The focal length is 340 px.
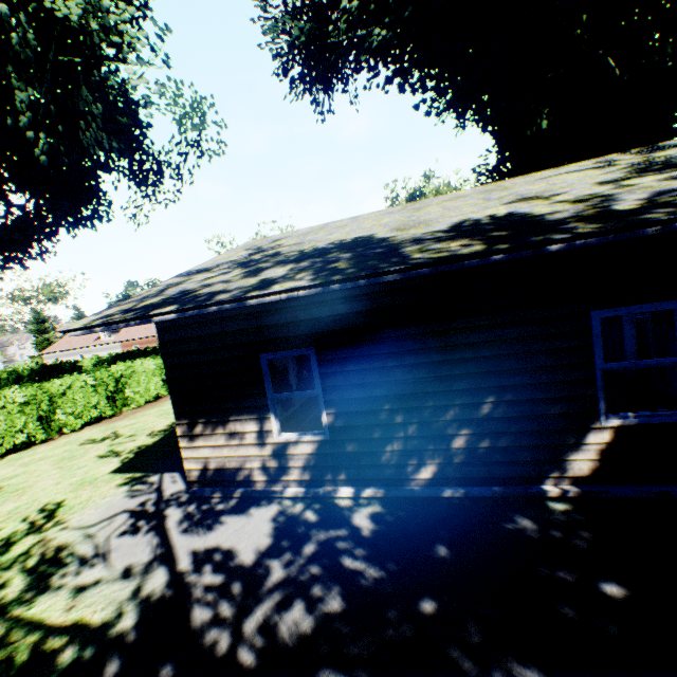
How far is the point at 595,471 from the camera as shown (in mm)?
4789

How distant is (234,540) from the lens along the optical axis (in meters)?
5.20

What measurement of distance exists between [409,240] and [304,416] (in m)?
7.01

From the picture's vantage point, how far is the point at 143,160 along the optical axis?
57.0 feet

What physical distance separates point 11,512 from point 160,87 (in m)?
18.4

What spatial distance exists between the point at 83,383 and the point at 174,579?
12.8 m

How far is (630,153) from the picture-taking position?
795 cm

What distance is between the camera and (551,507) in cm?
480

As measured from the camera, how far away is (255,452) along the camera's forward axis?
6.24m

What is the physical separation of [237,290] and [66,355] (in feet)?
194

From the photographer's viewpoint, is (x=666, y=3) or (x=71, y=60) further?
(x=666, y=3)

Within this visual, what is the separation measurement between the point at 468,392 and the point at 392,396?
3.71 ft

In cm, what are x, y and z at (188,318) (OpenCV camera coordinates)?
(-276, -36, 624)

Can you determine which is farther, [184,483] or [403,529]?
[184,483]

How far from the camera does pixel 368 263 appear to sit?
4363 millimetres

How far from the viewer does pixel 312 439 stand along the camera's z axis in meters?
5.89

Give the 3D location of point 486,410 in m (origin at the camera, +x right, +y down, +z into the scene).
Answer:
(2.21, 1.09, 5.07)

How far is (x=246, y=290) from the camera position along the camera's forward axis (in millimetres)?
4691

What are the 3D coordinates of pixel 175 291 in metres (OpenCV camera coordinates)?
(-2.91, -0.84, 6.04)

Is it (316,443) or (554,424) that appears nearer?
(554,424)

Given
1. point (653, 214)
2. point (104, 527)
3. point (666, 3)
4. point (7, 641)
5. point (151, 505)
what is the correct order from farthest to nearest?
point (666, 3), point (151, 505), point (104, 527), point (7, 641), point (653, 214)

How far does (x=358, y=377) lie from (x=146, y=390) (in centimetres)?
1497

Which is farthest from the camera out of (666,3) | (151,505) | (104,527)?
(666,3)
